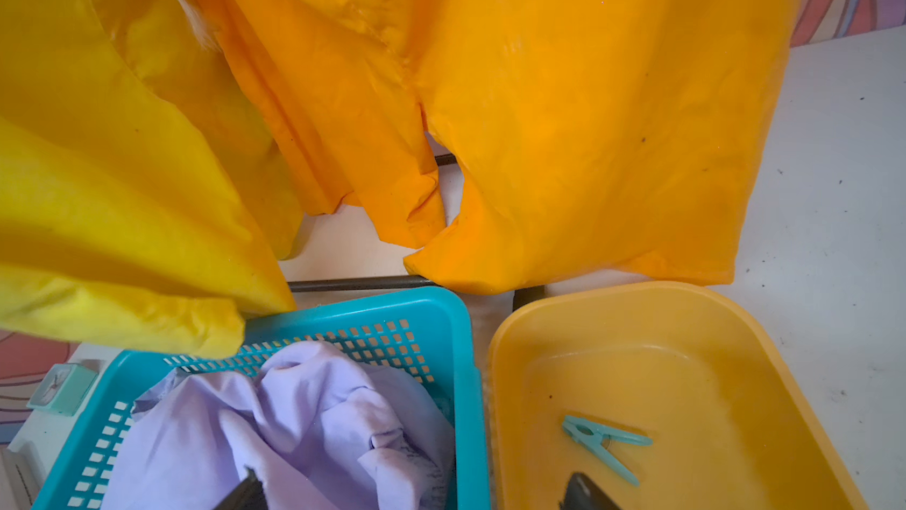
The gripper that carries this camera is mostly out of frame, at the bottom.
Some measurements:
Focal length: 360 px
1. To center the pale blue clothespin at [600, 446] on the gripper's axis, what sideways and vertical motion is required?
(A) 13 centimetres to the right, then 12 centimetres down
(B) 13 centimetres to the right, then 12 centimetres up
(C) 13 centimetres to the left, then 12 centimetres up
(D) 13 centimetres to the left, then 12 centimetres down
A
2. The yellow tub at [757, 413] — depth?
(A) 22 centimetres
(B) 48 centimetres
A
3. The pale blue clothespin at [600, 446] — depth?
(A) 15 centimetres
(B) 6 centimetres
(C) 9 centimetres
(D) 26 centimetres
D
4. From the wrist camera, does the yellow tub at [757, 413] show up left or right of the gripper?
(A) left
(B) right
B
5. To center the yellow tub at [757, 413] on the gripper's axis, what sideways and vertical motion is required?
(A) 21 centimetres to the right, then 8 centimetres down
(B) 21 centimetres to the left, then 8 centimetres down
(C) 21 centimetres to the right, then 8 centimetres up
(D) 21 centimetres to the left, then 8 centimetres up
A
